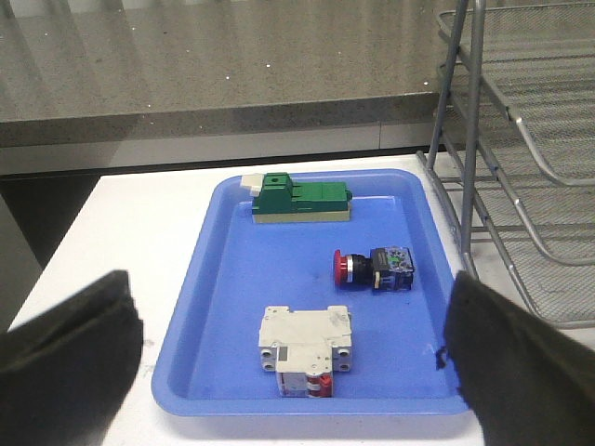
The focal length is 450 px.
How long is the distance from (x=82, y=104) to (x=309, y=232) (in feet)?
1.29

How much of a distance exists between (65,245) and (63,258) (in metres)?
0.03

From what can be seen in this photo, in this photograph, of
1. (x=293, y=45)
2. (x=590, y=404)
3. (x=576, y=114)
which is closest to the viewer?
(x=590, y=404)

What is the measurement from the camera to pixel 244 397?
37.6 centimetres

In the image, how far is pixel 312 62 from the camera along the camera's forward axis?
739 mm

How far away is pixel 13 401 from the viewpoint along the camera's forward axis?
0.06 m

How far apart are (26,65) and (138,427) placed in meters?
0.73

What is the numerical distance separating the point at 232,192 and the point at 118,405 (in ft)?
1.63

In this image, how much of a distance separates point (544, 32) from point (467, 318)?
23.98 inches

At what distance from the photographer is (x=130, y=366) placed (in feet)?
0.31

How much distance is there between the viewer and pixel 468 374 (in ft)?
0.31

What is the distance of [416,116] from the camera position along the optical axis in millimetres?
636

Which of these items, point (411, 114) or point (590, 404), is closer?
point (590, 404)

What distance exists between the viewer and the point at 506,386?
0.08 meters

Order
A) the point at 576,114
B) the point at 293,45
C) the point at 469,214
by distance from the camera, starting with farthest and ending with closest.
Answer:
the point at 293,45, the point at 469,214, the point at 576,114

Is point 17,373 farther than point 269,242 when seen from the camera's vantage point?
No

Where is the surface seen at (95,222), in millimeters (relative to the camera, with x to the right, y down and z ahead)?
(-263, 26, 593)

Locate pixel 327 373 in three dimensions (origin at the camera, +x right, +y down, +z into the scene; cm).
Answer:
(2.2, 13.1, 35.1)

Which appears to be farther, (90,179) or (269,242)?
(90,179)

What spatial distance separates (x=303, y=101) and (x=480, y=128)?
256 millimetres

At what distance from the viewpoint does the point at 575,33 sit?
0.57 metres

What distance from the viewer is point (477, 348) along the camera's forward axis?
90 mm

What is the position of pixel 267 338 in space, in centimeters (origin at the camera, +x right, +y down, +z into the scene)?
(-2.6, 11.3, 37.7)
